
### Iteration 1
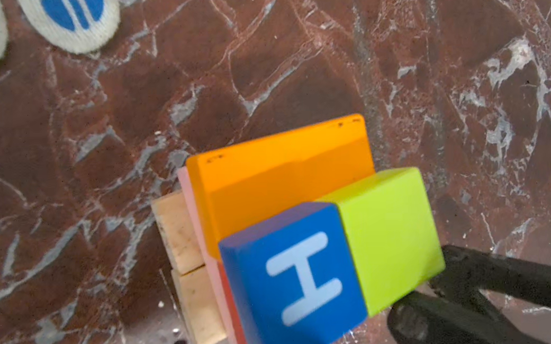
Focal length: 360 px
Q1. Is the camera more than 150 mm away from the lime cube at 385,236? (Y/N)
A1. N

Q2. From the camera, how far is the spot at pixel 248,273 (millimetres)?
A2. Along the camera's viewing axis, the spot at pixel 248,273 is 82 mm out.

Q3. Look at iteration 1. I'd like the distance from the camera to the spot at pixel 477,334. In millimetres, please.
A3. The camera is separated from the spot at pixel 477,334 by 92 mm.


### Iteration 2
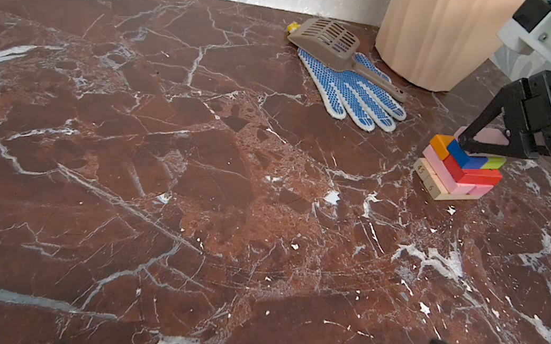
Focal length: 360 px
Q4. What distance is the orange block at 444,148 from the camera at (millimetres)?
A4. The z-distance from the camera to the orange block at 444,148 is 436 mm.

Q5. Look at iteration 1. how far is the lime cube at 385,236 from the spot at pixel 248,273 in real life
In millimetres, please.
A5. The vector from the spot at pixel 248,273 to the lime cube at 385,236 has a length of 41 mm.

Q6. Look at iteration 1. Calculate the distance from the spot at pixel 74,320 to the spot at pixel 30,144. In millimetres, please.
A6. A straight line from the spot at pixel 74,320 to the spot at pixel 30,144 would be 56 mm long.

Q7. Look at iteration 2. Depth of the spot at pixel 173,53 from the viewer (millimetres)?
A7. The spot at pixel 173,53 lies at roughly 434 mm from the camera.

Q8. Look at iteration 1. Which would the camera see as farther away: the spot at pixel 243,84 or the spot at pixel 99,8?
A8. Of the spot at pixel 243,84 and the spot at pixel 99,8, the one with the larger depth is the spot at pixel 243,84.

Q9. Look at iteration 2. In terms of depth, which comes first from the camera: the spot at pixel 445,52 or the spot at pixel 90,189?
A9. Of the spot at pixel 445,52 and the spot at pixel 90,189, the one in front from the camera's view is the spot at pixel 90,189.

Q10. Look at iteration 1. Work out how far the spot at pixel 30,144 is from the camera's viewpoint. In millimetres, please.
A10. The spot at pixel 30,144 has a depth from the camera of 110 mm.

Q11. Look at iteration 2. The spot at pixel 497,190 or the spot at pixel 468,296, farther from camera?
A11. Ranking the spot at pixel 497,190 and the spot at pixel 468,296 by depth, the farther comes out as the spot at pixel 497,190.

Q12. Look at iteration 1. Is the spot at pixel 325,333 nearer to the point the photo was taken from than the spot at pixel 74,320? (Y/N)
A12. Y

